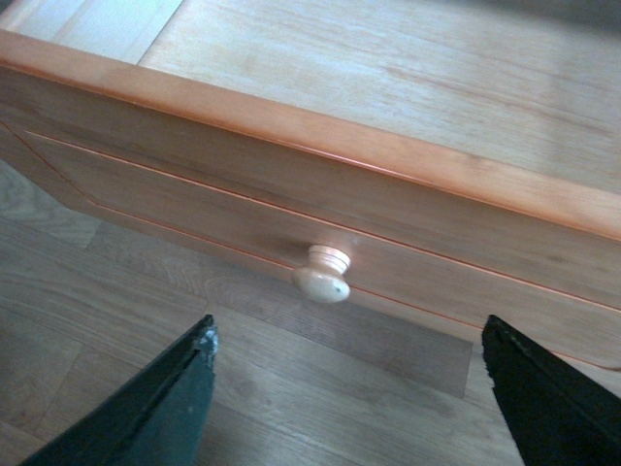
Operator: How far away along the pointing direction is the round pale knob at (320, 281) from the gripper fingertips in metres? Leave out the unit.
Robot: 0.049
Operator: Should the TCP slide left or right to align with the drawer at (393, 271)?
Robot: right
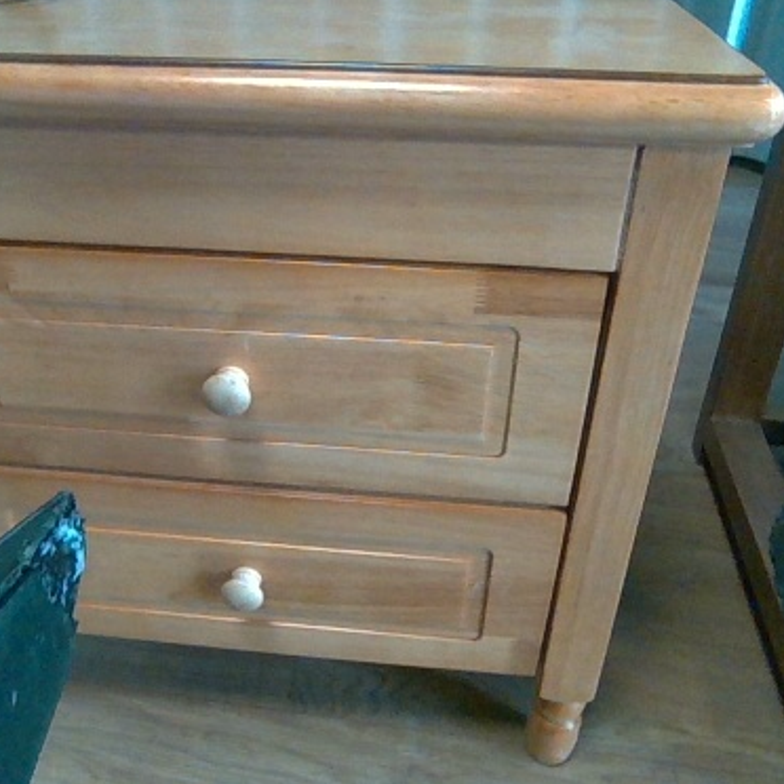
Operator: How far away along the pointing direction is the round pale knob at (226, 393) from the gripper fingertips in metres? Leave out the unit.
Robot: 0.276
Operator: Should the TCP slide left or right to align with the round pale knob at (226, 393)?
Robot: left
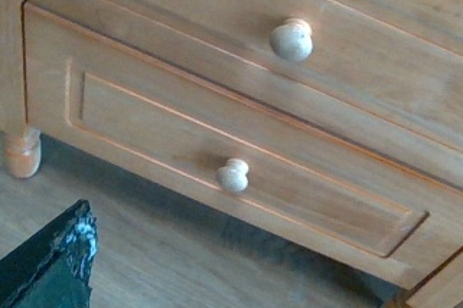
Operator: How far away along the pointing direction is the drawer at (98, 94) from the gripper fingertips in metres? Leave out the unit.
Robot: 0.310
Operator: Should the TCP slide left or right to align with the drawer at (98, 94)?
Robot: left
